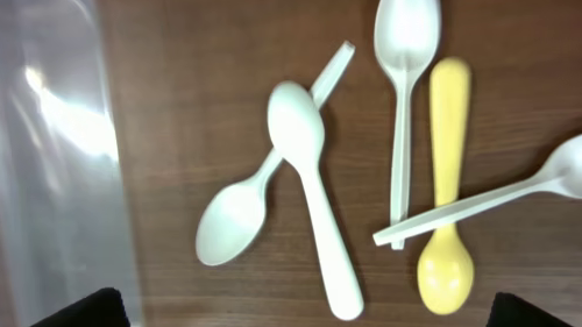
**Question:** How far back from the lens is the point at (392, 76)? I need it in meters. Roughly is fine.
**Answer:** 0.22

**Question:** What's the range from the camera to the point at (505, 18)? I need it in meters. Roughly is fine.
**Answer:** 0.22

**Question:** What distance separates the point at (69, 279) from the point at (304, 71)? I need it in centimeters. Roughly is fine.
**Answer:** 23

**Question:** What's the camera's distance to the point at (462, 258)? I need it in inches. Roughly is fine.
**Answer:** 9

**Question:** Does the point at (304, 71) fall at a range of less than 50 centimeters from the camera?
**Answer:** Yes.

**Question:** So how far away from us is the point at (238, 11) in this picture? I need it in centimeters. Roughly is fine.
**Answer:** 25

